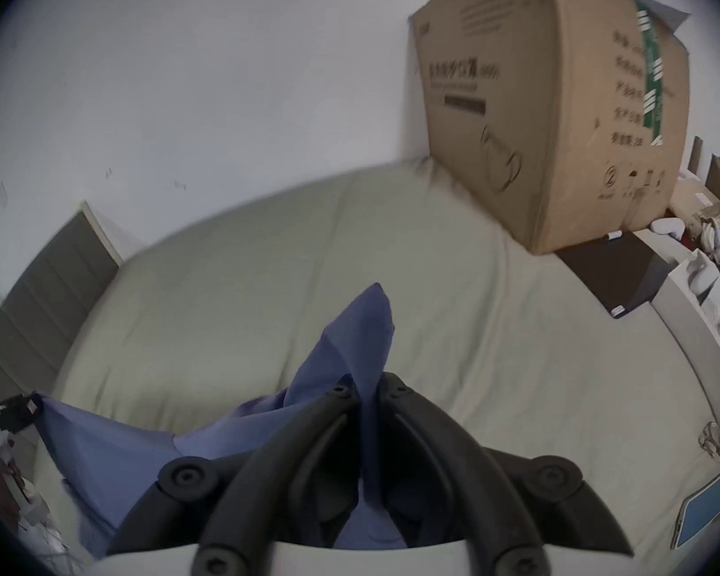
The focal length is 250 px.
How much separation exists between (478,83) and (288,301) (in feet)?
1.83

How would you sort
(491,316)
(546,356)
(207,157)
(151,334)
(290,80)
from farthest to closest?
(207,157)
(290,80)
(151,334)
(491,316)
(546,356)

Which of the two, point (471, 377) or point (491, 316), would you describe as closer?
point (471, 377)

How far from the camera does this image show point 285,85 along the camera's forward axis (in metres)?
0.59

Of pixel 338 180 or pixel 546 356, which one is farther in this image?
pixel 338 180

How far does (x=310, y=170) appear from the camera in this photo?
2.636 ft

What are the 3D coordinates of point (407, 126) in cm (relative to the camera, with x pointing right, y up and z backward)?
(16.1, 55.0, -72.8)

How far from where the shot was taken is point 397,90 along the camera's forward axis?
0.64 metres

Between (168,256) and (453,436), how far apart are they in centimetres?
95.3

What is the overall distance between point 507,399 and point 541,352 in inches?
3.16

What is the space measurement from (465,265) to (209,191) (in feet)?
2.98

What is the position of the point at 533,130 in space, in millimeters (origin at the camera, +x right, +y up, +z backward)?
(261, 233, -265)

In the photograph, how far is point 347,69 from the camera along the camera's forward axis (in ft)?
1.91

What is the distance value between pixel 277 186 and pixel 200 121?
379mm

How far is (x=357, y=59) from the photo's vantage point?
56.0cm

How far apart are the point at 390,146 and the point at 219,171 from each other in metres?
0.62

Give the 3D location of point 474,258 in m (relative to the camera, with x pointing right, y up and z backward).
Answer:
(0.197, 0.048, -0.399)

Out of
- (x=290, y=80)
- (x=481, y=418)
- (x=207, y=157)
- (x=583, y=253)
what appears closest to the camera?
(x=481, y=418)

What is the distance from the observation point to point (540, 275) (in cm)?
34.0

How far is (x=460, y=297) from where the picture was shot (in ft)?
1.14

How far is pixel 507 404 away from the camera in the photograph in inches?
8.93

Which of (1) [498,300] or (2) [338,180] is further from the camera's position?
(2) [338,180]

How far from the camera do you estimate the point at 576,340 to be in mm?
248
